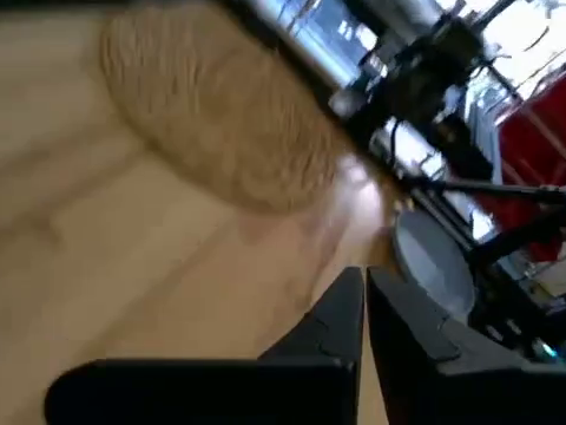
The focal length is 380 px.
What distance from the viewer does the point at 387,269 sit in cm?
53.4

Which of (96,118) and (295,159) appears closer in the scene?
(96,118)

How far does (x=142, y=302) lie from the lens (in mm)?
322

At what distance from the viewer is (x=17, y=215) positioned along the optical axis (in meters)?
0.299

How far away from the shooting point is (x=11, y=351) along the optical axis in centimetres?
26.1

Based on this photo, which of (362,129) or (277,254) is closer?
(277,254)

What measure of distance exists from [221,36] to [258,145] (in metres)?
0.182

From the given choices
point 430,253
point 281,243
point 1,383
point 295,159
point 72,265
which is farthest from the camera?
point 430,253

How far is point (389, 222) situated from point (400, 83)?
0.209 metres

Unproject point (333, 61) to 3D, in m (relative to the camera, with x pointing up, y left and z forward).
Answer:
(0.278, -0.094, 0.700)

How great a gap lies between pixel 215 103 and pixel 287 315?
267 millimetres

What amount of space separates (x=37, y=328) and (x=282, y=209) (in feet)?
0.877

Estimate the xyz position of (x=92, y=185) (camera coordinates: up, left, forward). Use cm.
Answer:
(2.3, 16.2, 34.2)

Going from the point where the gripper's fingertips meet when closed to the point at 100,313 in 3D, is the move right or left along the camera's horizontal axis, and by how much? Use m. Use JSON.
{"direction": "left", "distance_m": 0.157}

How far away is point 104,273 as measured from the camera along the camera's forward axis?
0.315 meters

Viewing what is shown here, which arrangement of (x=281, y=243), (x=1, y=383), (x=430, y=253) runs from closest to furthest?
(x=1, y=383)
(x=281, y=243)
(x=430, y=253)

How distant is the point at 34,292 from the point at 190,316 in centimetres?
11.5

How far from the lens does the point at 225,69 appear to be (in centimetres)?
51.9

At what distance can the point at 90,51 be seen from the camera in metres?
0.404

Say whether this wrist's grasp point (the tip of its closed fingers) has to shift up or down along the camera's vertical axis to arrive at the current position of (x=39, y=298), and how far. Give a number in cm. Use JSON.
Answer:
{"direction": "down", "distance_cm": 4.1}

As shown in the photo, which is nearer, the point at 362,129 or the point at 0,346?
the point at 0,346

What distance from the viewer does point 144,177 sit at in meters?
0.375

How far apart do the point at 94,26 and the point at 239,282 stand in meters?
0.312

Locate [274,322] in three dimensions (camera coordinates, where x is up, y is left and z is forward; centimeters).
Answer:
(-11.1, 0.8, 38.5)

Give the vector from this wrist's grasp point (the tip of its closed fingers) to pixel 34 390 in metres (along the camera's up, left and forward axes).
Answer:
(-0.095, 0.179, 0.150)

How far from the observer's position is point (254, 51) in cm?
57.9

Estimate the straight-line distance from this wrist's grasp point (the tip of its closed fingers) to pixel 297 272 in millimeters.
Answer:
329
